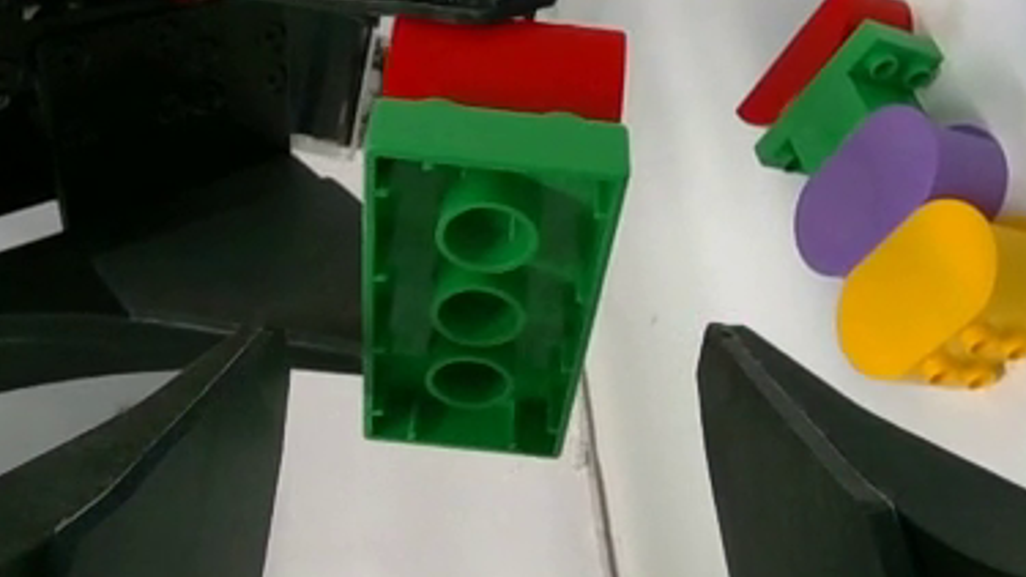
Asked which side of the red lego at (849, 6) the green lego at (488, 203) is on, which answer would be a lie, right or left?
right
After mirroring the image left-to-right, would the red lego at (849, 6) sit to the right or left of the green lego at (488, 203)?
left
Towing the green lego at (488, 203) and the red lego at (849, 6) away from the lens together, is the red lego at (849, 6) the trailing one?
no
